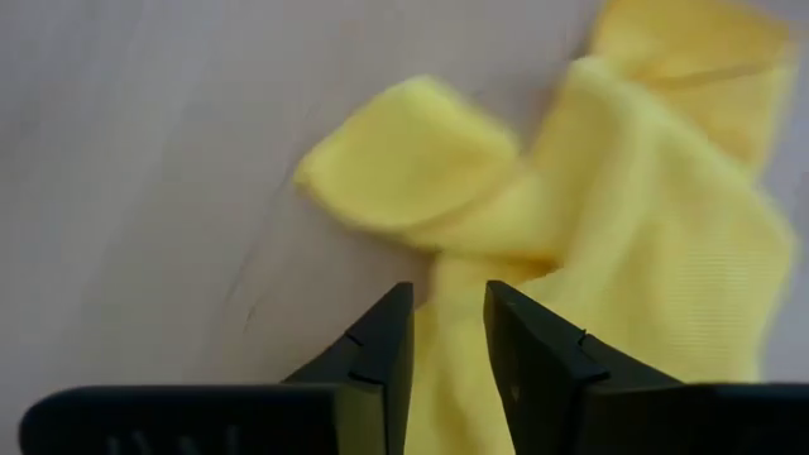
From the hand's current position, the yellow towel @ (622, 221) is to the right.
Counting only the direction the gripper points, the yellow towel is ahead of the jaw tips by 1.8 in.
In the gripper frame, the vertical correction needed to align with the yellow towel is 0.3 in up.
